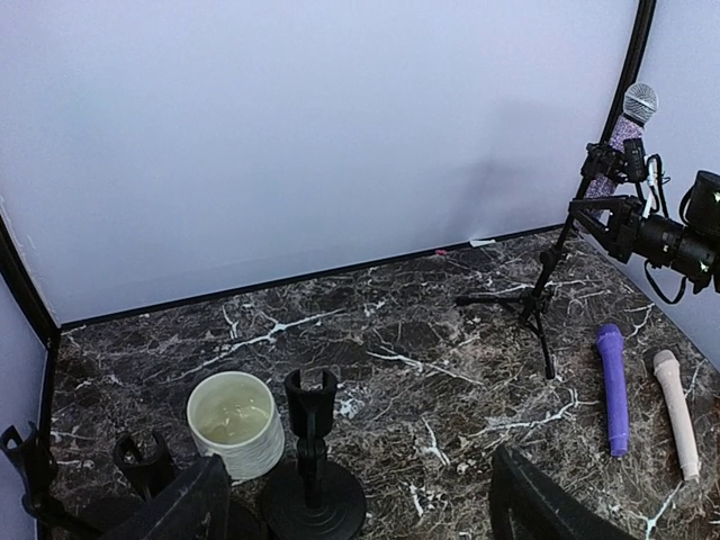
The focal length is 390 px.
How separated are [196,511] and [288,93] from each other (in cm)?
49.2

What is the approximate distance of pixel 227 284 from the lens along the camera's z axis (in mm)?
618

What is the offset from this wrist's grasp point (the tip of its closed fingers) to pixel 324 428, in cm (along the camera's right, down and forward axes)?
(-2.2, 6.5, 18.5)

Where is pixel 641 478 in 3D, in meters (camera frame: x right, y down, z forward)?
(0.403, 0.287, 0.373)

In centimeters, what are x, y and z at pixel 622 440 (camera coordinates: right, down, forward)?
(36.8, 22.9, 39.7)

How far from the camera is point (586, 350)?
0.56m

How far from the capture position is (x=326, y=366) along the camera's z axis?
0.51 m

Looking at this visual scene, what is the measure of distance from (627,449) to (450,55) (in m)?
0.63

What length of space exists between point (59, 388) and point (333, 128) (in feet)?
1.78

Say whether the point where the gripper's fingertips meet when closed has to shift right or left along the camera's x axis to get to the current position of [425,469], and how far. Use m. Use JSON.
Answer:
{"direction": "right", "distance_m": 0.085}

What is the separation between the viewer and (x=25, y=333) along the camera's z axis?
443 millimetres

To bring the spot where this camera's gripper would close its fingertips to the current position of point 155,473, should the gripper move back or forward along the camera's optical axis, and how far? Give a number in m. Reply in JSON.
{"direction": "forward", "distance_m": 0.115}

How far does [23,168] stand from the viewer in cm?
36.4

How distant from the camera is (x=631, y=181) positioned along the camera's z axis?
1.209 ft

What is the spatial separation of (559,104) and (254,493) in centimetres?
83.0

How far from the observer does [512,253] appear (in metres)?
0.75

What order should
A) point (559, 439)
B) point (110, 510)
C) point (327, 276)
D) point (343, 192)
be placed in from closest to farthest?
point (110, 510) → point (559, 439) → point (343, 192) → point (327, 276)

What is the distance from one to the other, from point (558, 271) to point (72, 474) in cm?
88.5

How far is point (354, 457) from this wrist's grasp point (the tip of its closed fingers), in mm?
357

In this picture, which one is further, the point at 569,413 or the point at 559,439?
the point at 569,413

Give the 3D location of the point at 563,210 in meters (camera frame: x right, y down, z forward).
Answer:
(0.537, -0.152, 0.867)

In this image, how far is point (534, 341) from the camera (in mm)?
567

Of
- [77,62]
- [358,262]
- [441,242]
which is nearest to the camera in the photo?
[77,62]

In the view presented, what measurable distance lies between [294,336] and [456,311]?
263 mm

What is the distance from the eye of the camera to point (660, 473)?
374mm

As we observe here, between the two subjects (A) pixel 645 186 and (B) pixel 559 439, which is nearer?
(A) pixel 645 186

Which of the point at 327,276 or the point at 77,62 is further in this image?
the point at 327,276
